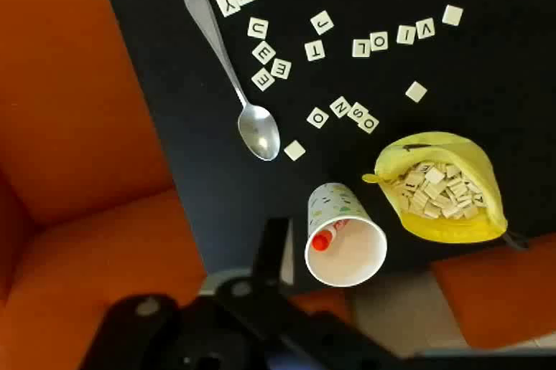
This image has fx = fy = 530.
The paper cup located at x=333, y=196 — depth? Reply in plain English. In this image, the depth of the paper cup located at x=333, y=196 is roughly 61.0 cm.
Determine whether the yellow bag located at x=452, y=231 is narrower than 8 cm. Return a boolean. False
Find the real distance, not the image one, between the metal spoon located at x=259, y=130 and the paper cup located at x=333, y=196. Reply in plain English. A string stretched from the metal spoon located at x=259, y=130 to the paper cup located at x=333, y=196 would measure 11.4 cm.
